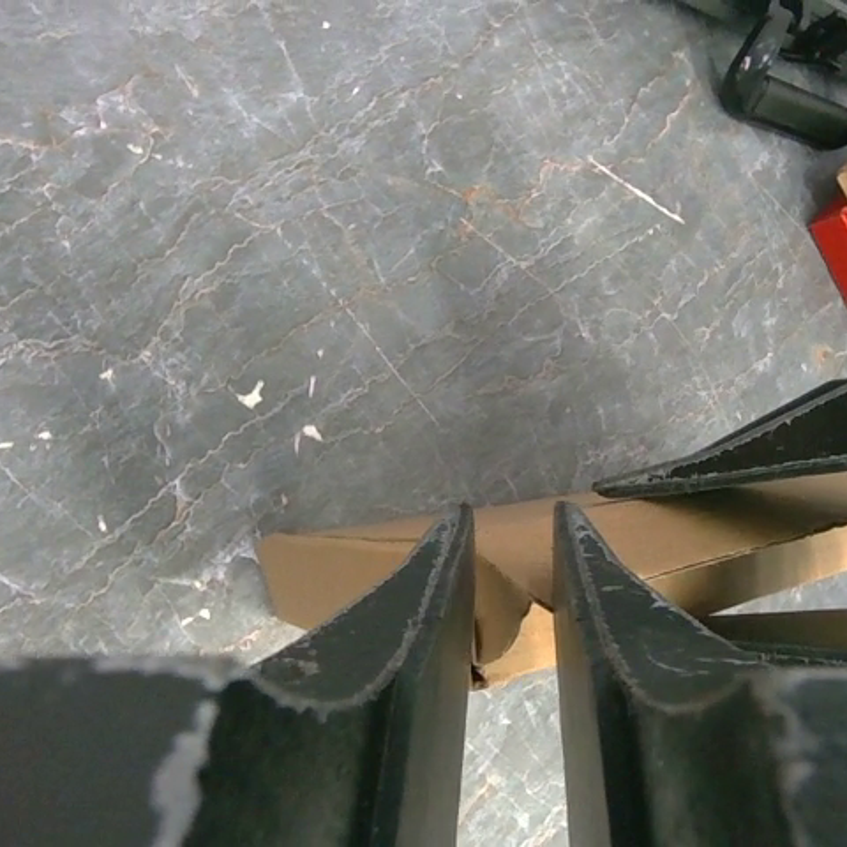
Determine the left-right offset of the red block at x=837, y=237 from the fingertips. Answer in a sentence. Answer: The left/right displacement of the red block at x=837, y=237 relative to the tool tip is 202 millimetres right.
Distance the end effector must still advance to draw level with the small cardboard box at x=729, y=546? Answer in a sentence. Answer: Measured along the approach axis, the fingertips are short of the small cardboard box at x=729, y=546 by 17 millimetres.
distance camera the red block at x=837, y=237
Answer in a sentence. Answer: The distance between the camera and the red block at x=837, y=237 comes out to 473 millimetres.
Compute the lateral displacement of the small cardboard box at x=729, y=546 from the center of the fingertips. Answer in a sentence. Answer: The left/right gap between the gripper fingers and the small cardboard box at x=729, y=546 measures 55 millimetres right.
